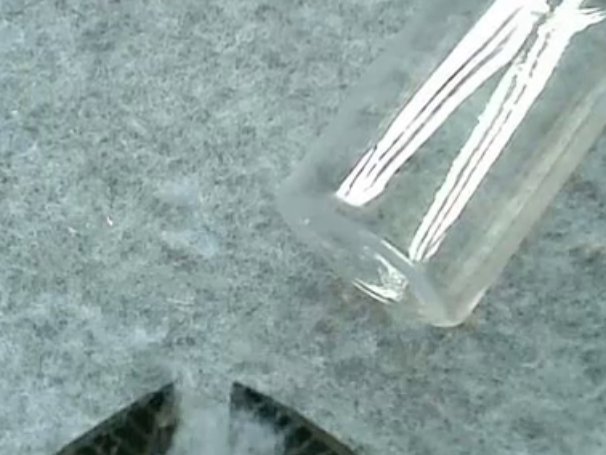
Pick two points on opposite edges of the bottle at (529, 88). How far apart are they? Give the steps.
Real size ≈ 4.7 cm
Edges: (424, 9), (596, 138)
Apparent size = sqrt((596 - 424)^2 + (138 - 9)^2) = 215 px
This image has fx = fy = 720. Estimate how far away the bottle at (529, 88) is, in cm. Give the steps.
Distance from the camera = focal length * real size / apparent size = 720 * 4.7 / 215 = 15.7 cm
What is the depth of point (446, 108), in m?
0.160
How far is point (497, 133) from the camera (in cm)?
15.7
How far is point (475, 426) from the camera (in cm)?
14.5
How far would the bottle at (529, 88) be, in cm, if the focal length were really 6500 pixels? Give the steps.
Distance from the camera = focal length * real size / apparent size = 6500 * 4.7 / 215 = 142.1 cm
